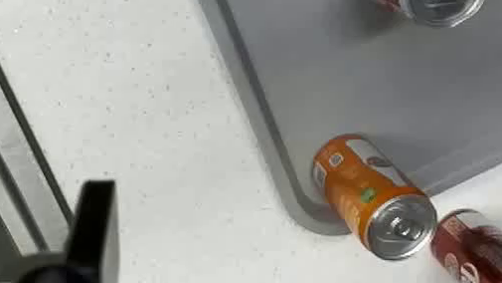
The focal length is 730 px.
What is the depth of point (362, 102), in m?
0.58
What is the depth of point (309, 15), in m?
0.55
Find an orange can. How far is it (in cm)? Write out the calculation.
Pixel: (380, 202)
Opposite edges: (346, 223), (399, 169)
Size in the image = sqrt((399 - 346)**2 + (223 - 169)**2) = 76 px
Physical size ~ 5.6 cm
Depth = focal length * physical size / size in the image = 730 * 5.6 / 76 = 53.8 cm
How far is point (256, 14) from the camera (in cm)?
53.7
